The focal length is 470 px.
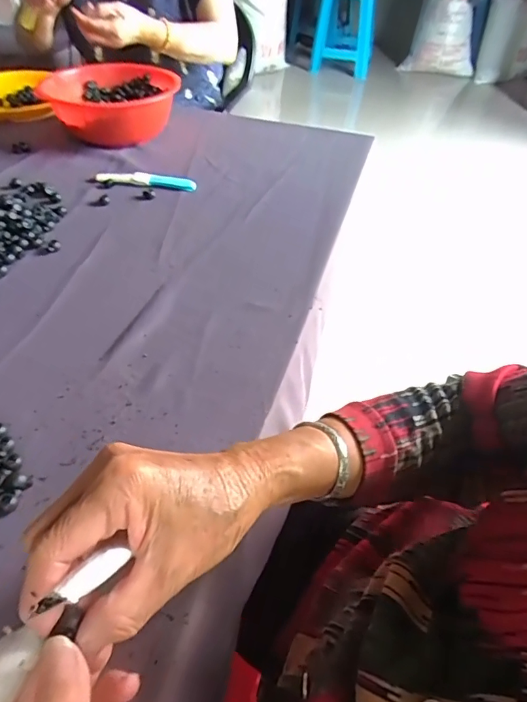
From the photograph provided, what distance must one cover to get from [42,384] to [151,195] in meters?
0.362

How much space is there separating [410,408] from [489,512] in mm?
89

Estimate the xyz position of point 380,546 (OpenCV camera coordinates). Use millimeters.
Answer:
(100, 168, 403)

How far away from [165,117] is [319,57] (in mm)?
2061

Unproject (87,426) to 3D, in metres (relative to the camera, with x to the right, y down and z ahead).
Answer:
(-0.160, 0.068, 0.425)

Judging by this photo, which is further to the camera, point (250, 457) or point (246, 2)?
point (246, 2)

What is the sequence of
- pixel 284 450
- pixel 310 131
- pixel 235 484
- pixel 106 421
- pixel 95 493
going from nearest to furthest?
pixel 95 493
pixel 235 484
pixel 284 450
pixel 106 421
pixel 310 131

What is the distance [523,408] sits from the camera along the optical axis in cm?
30.9

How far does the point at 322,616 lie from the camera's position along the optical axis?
0.364m

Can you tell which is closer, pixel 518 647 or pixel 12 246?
pixel 518 647

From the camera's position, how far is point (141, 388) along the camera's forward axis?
1.507 ft

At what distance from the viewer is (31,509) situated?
1.207 feet

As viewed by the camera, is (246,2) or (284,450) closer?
(284,450)

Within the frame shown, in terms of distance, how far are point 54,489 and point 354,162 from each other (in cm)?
84.0

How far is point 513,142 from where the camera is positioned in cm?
238.3

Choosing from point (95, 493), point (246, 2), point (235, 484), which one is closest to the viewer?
point (95, 493)

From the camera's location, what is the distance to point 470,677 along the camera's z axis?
9.65 inches

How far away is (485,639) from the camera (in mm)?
230

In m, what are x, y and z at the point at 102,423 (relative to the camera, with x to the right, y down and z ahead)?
(-0.146, 0.066, 0.426)

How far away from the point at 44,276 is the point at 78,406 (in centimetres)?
22.9

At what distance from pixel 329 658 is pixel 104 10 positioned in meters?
0.973

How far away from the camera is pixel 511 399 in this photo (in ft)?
1.058

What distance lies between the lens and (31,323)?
1.706 feet
